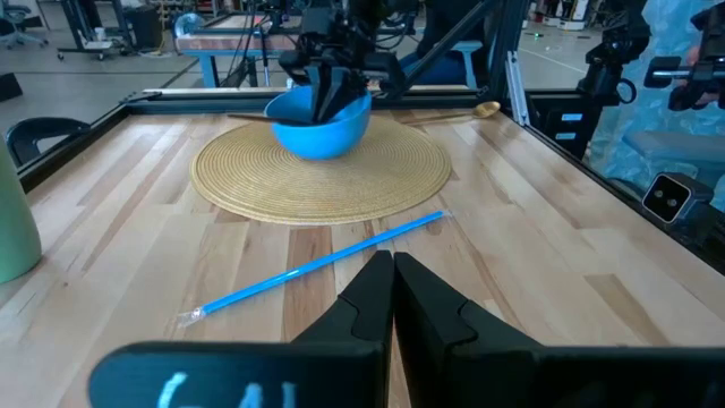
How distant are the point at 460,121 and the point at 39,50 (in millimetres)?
5734

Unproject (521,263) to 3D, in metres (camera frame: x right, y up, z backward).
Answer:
(0.145, -0.052, -0.339)

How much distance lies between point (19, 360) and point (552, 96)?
0.82m

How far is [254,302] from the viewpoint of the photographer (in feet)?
0.95

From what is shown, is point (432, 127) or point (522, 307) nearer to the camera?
point (522, 307)

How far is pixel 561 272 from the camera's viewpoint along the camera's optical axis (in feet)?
1.08

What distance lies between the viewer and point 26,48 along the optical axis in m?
4.37

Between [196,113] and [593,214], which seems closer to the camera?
[593,214]

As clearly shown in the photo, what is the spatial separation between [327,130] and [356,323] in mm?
411

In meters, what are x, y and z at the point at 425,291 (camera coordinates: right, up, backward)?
(0.013, -0.018, -0.078)

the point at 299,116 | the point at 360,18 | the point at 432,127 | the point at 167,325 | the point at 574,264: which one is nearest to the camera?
the point at 167,325

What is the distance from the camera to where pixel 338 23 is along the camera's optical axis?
44.4 cm

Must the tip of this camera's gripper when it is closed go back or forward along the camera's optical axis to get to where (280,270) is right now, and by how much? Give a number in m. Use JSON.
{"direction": "forward", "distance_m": 0.214}

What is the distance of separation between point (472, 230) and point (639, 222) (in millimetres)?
193

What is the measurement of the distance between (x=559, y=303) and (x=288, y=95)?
44.9 cm

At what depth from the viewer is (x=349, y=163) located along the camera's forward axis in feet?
1.66

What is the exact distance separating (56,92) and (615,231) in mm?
4015

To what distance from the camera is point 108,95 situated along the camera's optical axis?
2.99 metres

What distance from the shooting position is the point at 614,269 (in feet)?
1.10

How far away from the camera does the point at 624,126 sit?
1.78 metres

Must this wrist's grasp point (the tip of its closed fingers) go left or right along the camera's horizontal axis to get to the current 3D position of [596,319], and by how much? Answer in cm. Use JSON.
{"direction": "right", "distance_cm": 17.1}

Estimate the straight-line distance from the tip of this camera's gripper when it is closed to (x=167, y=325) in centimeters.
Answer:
23.3

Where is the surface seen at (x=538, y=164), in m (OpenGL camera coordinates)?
(0.247, 0.061, -0.521)

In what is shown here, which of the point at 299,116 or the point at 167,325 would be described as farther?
the point at 299,116

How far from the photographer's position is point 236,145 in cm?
54.1

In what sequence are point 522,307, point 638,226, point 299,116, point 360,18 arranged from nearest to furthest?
point 522,307
point 638,226
point 360,18
point 299,116

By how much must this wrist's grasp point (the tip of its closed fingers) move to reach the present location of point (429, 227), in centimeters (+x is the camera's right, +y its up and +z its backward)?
(5.7, -0.2, -27.3)
